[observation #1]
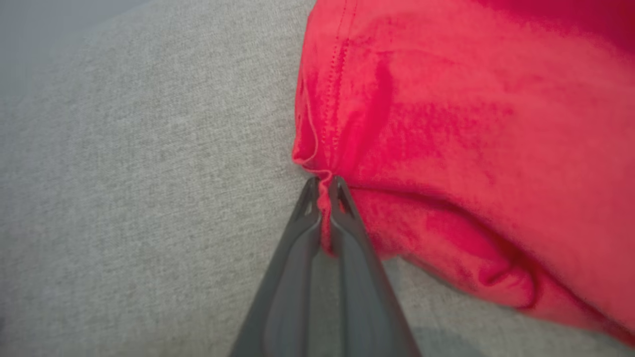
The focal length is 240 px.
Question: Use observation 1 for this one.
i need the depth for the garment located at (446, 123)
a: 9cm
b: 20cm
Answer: a

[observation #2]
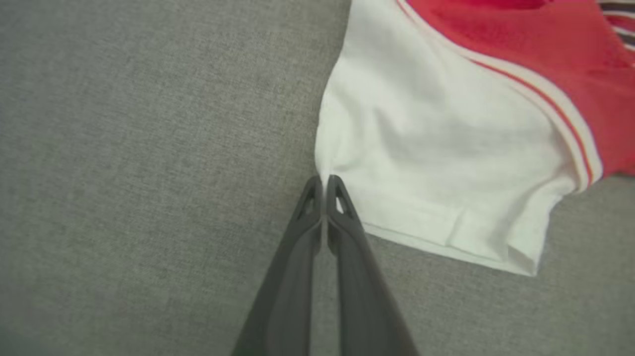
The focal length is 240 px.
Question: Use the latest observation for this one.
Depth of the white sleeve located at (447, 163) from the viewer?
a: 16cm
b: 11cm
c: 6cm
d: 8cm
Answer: b

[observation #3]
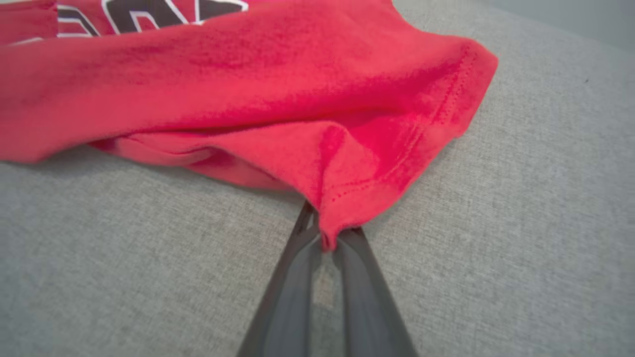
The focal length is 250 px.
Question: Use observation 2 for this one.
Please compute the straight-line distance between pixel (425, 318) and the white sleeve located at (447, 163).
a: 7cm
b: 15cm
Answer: a

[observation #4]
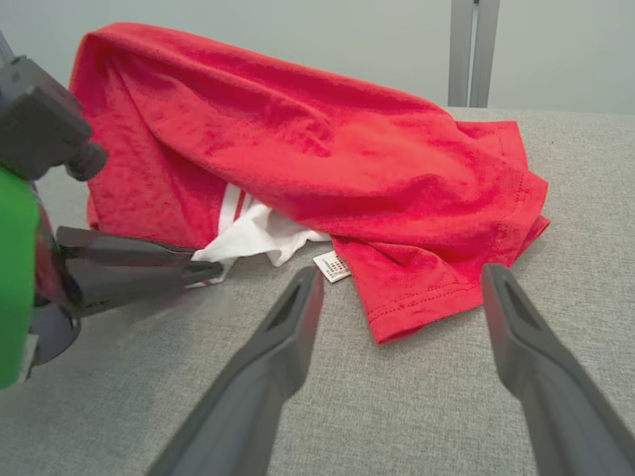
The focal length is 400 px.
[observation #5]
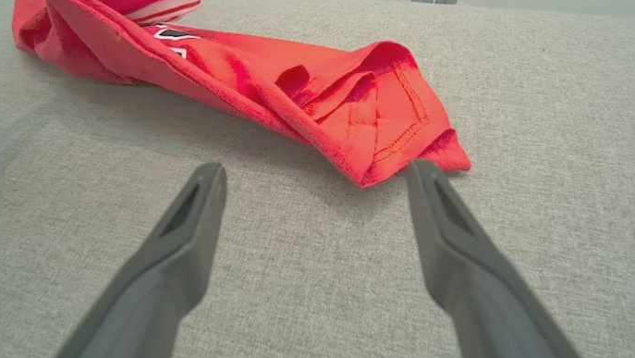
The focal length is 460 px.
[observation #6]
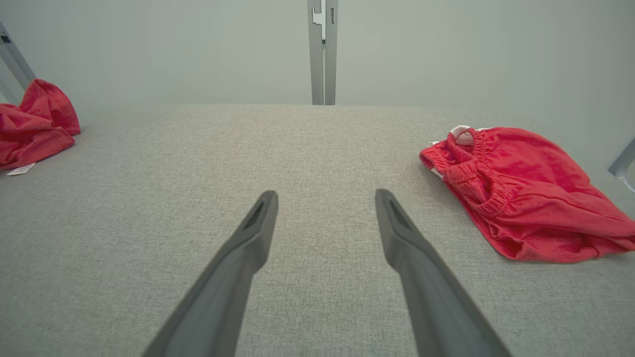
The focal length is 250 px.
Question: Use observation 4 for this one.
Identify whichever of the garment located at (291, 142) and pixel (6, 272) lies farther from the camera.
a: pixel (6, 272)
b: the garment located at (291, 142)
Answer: b

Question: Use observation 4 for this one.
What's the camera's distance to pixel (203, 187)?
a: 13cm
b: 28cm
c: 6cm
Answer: b

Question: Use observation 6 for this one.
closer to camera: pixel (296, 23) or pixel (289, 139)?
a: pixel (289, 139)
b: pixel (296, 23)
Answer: a

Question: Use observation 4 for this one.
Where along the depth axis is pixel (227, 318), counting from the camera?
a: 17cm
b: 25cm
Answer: b

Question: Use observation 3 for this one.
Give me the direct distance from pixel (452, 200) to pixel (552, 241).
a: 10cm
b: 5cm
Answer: b

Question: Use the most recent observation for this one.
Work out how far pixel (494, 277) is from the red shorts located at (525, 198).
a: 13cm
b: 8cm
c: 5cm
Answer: b

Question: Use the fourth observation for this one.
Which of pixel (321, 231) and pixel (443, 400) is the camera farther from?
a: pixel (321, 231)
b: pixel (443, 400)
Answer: a

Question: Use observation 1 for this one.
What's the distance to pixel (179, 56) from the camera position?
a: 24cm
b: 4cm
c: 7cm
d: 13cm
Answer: d

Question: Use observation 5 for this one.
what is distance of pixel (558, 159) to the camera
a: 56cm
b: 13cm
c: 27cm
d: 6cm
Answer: c

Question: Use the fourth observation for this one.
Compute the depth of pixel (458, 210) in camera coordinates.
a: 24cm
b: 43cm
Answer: a

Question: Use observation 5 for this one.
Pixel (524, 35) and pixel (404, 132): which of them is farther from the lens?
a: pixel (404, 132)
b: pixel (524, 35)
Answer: b

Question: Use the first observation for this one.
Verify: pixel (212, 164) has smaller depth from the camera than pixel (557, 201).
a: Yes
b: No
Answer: b

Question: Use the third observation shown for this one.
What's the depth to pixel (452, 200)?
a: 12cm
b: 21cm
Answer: a

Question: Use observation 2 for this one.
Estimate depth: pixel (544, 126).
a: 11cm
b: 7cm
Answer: a

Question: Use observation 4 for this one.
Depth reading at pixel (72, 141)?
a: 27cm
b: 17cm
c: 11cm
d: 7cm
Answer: b

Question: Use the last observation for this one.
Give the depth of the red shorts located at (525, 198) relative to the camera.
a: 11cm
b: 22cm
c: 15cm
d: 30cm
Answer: b

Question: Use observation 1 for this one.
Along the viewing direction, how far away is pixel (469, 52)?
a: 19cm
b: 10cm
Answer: b

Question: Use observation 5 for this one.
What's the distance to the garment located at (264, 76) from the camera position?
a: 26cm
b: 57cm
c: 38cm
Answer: a

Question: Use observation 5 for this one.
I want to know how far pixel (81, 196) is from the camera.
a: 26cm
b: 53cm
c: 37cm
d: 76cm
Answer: a

